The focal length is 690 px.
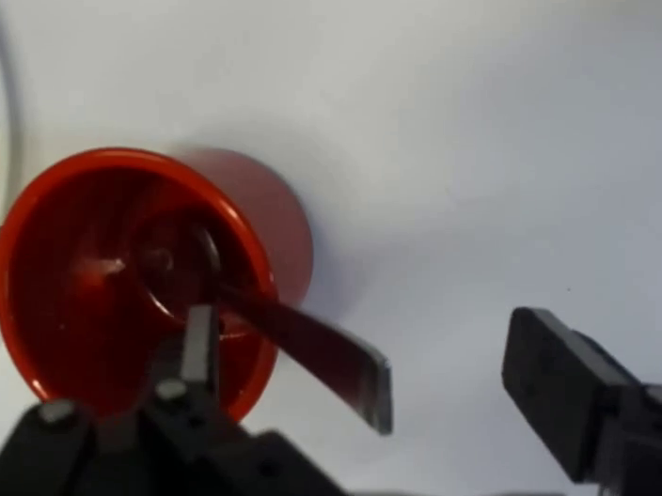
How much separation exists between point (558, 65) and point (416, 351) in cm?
10.8

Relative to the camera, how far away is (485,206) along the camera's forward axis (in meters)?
0.246

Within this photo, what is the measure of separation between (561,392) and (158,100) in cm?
18.1

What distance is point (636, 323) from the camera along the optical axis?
24.4cm

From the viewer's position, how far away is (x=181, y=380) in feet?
0.397

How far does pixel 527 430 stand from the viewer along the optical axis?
0.260m

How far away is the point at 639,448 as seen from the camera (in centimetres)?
10.5

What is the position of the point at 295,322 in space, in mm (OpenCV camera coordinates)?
(-8, 17, 159)

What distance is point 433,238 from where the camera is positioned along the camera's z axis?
251 millimetres

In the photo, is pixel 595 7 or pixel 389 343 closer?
pixel 595 7

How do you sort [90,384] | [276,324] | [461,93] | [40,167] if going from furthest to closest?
[40,167]
[461,93]
[90,384]
[276,324]

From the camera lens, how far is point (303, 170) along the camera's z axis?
25.5 centimetres

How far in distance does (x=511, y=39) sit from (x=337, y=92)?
0.191ft

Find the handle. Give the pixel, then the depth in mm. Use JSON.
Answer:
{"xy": [323, 352], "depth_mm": 148}

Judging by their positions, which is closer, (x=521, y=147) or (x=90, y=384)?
(x=90, y=384)

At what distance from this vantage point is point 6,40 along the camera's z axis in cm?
26.9

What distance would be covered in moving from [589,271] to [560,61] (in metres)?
0.069

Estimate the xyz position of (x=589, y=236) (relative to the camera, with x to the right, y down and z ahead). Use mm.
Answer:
(84, -4, 241)
